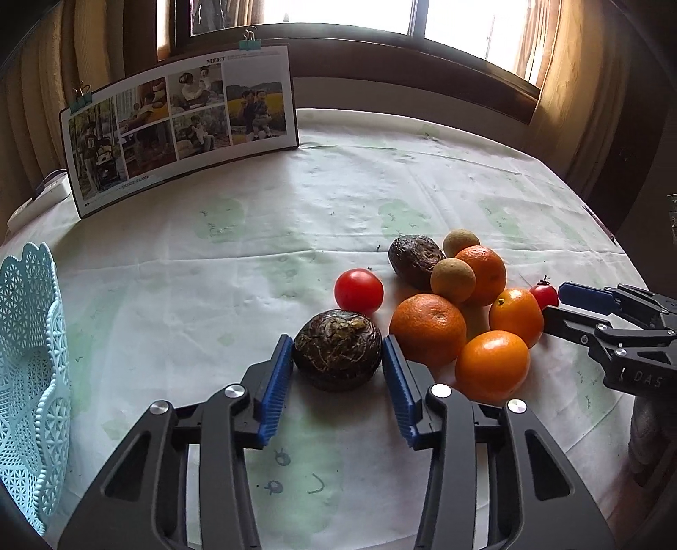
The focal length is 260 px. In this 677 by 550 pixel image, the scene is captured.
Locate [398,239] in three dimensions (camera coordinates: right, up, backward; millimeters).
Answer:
(41, 24, -164)

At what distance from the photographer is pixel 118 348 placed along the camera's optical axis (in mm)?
114

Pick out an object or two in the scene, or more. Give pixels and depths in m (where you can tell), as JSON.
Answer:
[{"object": "white power strip", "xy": [38, 203]}, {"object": "light blue lattice basket", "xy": [30, 360]}, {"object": "dark wrinkled fruit", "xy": [337, 349], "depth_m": 0.109}, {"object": "red tomato", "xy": [359, 291], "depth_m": 0.134}, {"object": "photo board", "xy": [182, 127], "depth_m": 0.217}]

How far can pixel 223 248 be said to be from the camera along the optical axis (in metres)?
0.173

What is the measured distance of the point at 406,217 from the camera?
21.4 centimetres

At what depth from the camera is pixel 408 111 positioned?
597 millimetres

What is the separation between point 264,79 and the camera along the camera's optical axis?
0.232 metres

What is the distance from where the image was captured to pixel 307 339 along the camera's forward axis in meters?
0.115

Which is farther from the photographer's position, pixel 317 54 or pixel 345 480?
pixel 317 54

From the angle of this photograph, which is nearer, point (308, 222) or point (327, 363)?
point (327, 363)

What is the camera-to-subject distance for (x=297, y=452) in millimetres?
96

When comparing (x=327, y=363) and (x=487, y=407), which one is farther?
(x=327, y=363)

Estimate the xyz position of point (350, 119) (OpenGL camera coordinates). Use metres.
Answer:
(0.023, 0.245, -0.351)

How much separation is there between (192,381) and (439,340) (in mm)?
123

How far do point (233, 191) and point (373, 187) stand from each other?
0.442 ft

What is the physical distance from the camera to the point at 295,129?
0.927 feet

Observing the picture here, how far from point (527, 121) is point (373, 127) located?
2.466 ft

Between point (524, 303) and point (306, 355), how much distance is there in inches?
4.82
